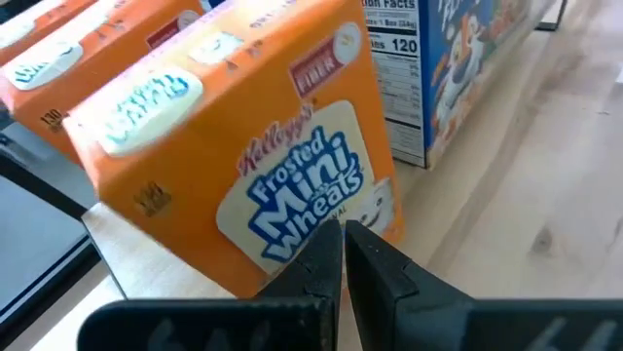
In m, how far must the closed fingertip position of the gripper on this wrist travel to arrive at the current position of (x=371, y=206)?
0.02

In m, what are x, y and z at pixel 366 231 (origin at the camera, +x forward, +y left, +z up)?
(0.094, -0.016, -0.016)

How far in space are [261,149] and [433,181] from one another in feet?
0.61

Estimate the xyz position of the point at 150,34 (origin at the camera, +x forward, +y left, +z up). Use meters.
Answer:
(0.106, 0.056, 0.049)

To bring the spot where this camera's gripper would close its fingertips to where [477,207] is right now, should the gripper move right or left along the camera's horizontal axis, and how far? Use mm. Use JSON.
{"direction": "right", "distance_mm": 100}

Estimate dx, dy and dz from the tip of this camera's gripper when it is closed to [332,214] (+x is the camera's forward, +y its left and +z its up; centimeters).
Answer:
(0.3, 0.4, 0.6)

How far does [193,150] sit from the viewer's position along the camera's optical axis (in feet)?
0.22

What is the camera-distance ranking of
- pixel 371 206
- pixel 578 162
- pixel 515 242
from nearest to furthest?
pixel 371 206 < pixel 515 242 < pixel 578 162

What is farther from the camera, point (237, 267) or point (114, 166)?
point (237, 267)

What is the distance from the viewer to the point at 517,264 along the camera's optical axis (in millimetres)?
183

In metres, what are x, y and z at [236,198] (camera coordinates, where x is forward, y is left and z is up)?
(0.080, 0.020, -0.005)

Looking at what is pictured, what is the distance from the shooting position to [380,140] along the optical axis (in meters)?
0.11

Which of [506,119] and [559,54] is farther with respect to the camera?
[559,54]

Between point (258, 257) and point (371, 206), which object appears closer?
point (258, 257)

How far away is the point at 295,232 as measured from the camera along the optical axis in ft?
0.34

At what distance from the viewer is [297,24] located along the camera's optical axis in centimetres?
7.4

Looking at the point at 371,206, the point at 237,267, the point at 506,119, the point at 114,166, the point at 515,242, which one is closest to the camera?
the point at 114,166

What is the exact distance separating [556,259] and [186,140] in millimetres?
207

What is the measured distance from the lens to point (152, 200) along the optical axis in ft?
0.22

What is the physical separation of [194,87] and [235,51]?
0.044 ft

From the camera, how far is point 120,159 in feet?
0.20

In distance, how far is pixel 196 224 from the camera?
76 mm

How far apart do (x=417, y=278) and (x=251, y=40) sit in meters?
0.07

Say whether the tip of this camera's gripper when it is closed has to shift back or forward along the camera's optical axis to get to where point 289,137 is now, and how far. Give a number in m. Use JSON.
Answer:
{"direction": "back", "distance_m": 0.025}

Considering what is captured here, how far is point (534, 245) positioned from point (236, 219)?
7.33 inches

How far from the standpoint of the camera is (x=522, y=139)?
23.4cm

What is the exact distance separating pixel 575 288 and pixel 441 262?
2.67 inches
